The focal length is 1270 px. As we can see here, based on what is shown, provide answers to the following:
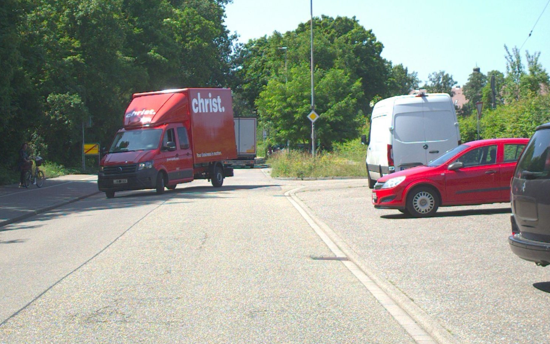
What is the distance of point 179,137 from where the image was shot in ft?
135

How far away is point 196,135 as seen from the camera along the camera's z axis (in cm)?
4198

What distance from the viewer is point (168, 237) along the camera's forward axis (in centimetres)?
2073

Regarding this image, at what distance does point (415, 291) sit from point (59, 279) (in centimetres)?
411

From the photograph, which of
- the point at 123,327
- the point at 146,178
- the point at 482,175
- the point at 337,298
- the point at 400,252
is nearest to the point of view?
the point at 123,327

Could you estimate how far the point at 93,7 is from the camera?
247 feet

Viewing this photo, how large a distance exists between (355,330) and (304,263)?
19.5 feet

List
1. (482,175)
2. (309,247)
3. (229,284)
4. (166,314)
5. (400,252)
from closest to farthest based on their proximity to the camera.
(166,314), (229,284), (400,252), (309,247), (482,175)

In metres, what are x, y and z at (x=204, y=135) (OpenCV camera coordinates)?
(-2.32, -1.21, 42.20)

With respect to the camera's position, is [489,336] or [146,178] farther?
[146,178]

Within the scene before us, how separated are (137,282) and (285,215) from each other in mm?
13007

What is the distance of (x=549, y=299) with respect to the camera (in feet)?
39.8

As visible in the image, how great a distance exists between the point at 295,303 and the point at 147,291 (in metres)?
1.72

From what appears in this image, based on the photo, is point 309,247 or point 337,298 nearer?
point 337,298

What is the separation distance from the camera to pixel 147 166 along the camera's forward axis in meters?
39.5

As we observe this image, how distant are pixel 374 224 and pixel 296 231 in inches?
64.2

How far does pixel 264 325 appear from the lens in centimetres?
1081

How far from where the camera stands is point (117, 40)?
75.4 m

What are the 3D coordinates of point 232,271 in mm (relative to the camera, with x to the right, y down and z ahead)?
(-519, 1209, 15568)

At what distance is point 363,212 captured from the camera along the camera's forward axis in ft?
88.0

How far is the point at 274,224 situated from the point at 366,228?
7.36ft

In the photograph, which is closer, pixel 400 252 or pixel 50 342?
pixel 50 342

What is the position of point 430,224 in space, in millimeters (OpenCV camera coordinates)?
(2758, 928, 22623)
